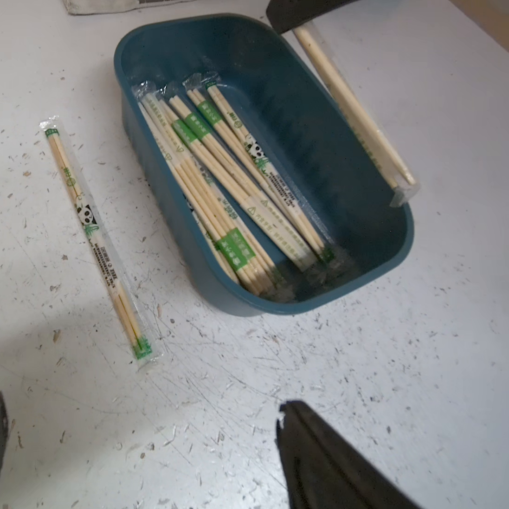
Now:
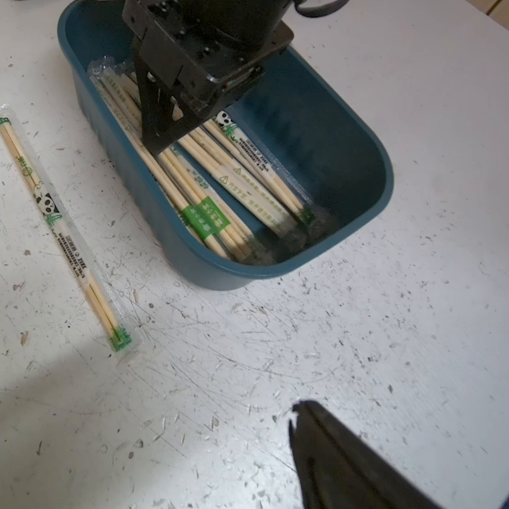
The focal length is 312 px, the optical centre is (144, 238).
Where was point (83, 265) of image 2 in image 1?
[114, 276]
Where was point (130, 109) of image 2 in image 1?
[169, 133]
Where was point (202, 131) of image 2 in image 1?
[233, 160]
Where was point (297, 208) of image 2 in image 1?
[318, 246]
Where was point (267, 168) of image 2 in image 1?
[293, 204]
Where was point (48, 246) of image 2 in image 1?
[84, 253]
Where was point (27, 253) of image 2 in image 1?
[65, 257]
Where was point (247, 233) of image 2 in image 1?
[270, 265]
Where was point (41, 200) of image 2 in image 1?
[81, 210]
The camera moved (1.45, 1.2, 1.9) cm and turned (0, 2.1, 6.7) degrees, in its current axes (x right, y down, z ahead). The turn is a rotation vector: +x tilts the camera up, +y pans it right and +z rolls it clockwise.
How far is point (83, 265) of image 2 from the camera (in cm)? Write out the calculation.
Same point in image 1: (114, 276)
Lens distortion: small
With the camera's turn undone = (114, 276) rotated by (0, -2.1, -6.7) degrees = (107, 280)
Shift in x = 107 − 83 = 24 px
Pixels from centre = 107 − 144 = -37 px
Depth = (focal length × move right − pixels from centre × move ahead) ÷ shift = (312 × 1.45 − (-37) × 1.9) ÷ 24 = (452.4 − (-70.3)) ÷ 24 = 522.7 ÷ 24 = 21.8 cm
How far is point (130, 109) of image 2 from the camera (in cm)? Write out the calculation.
Same point in image 1: (169, 133)
Lens distortion: small, but non-square pixels can throw off triangulation
Estimated depth ≈ 27.7 cm
